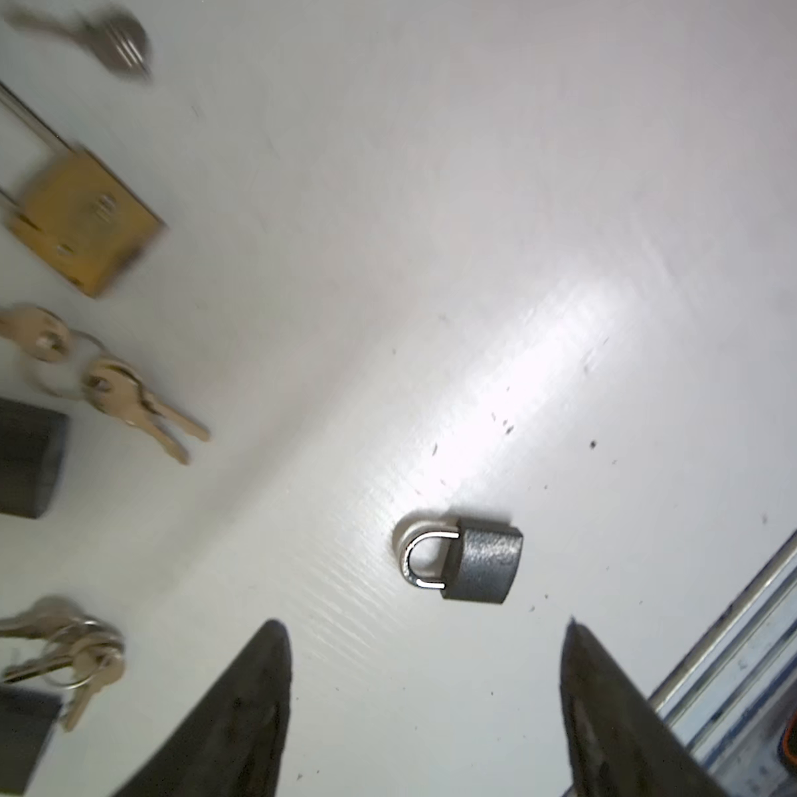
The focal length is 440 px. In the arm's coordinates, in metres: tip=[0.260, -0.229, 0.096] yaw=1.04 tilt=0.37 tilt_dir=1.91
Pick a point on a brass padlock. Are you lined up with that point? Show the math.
Brass padlock: pixel (77, 217)
Going straight down, the gripper lands at: (370, 494)
Offset right in the picture: about -0.081 m
Offset up in the picture: about 0.091 m
Picture right, in the arm's axes = (cos(yaw), sin(yaw)) = (cos(1.04), sin(1.04)) = (0.506, 0.862)
Picture up, in the arm's axes = (-sin(yaw), cos(yaw)) = (-0.862, 0.506)
Move = offset right * picture right + offset up * picture up = -0.081 * (0.506, 0.862) + 0.091 * (-0.862, 0.506) = (-0.119, -0.024) m
Goal = tip + move = (0.260, -0.229) + (-0.119, -0.024) = (0.141, -0.253) m
Distance to move = sqrt((-0.119)^2 + (-0.024)^2) = 0.121 m
Lined up (within 0.02 m)? 0.121 >= 0.02, so no
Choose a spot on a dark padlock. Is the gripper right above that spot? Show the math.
Dark padlock: pixel (1, 441)
Going straight down, the gripper lands at: (370, 494)
Offset right in the picture: about -0.111 m
Offset up in the picture: about 0.032 m
Picture right, in the arm's axes = (cos(yaw), sin(yaw)) = (cos(1.04), sin(1.04)) = (0.506, 0.862)
Picture up, in the arm's axes = (-sin(yaw), cos(yaw)) = (-0.862, 0.506)
Move = offset right * picture right + offset up * picture up = -0.111 * (0.506, 0.862) + 0.032 * (-0.862, 0.506) = (-0.084, -0.079) m
Goal = tip + move = (0.260, -0.229) + (-0.084, -0.079) = (0.176, -0.308) m
Distance to move = sqrt((-0.084)^2 + (-0.079)^2) = 0.115 m
Lined up (within 0.02 m)? 0.115 >= 0.02, so no
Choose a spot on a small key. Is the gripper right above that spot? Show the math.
Small key: pixel (28, 325)
Going straight down, the gripper lands at: (370, 494)
Offset right in the picture: about -0.102 m
Offset up in the picture: about 0.064 m
Picture right, in the arm's axes = (cos(yaw), sin(yaw)) = (cos(1.04), sin(1.04)) = (0.506, 0.862)
Picture up, in the arm's axes = (-sin(yaw), cos(yaw)) = (-0.862, 0.506)
Move = offset right * picture right + offset up * picture up = -0.102 * (0.506, 0.862) + 0.064 * (-0.862, 0.506) = (-0.107, -0.056) m
Goal = tip + move = (0.260, -0.229) + (-0.107, -0.056) = (0.153, -0.285) m
Distance to move = sqrt((-0.107)^2 + (-0.056)^2) = 0.121 m
Lined up (within 0.02 m)? 0.121 >= 0.02, so no
